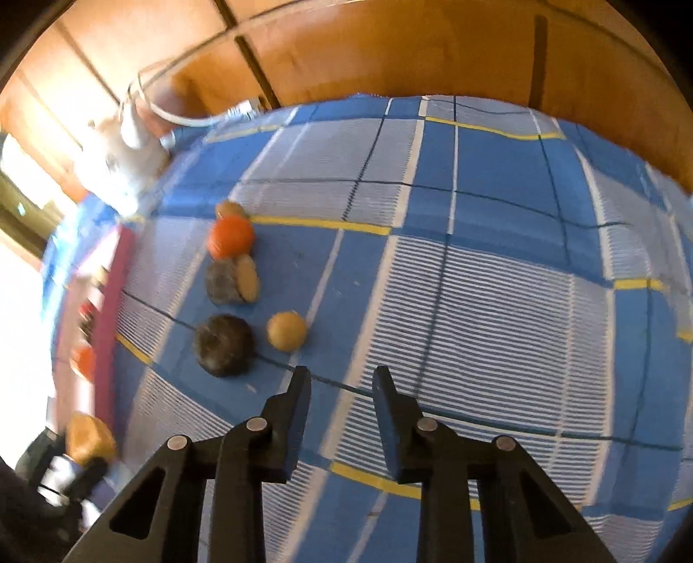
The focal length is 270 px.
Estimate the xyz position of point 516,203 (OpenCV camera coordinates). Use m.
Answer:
(0.134, -0.076, 0.162)

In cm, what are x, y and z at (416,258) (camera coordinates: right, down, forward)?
(4.9, -2.9, 16.8)

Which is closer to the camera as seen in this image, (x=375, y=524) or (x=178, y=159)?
(x=375, y=524)

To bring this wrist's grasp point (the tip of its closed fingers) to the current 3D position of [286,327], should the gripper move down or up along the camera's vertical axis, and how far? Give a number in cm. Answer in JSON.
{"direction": "up", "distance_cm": 2.2}

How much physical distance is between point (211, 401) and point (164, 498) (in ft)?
0.445

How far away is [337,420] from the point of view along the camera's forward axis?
142 mm

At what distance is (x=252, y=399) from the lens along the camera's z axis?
6.25 inches

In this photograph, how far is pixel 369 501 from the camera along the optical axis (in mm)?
116

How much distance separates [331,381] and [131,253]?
32.0 cm

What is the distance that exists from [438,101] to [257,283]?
0.921ft

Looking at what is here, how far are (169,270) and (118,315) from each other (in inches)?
3.77

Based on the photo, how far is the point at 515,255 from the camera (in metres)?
0.149

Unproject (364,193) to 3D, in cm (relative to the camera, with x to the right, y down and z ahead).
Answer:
(1.9, -8.7, 20.0)

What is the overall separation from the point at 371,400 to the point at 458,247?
11.1 centimetres

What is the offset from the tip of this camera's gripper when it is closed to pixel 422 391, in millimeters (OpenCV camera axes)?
(44, 13, 7)

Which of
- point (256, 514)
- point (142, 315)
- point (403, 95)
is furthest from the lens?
point (403, 95)

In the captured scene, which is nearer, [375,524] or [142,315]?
[375,524]

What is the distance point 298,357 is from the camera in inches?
6.44

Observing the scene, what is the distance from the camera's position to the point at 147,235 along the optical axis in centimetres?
27.1

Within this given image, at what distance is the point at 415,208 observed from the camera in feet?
0.598

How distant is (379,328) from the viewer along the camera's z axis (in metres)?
0.157

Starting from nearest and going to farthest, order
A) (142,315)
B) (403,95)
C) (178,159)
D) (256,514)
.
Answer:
(256,514)
(142,315)
(403,95)
(178,159)

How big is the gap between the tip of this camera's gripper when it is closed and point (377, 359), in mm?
29

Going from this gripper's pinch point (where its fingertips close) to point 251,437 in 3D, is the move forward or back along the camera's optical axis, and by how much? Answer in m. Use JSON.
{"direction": "back", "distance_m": 0.060}

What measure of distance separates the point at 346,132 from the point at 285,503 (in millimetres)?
325

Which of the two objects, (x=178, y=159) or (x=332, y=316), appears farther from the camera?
(x=178, y=159)

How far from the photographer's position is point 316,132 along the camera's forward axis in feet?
0.837
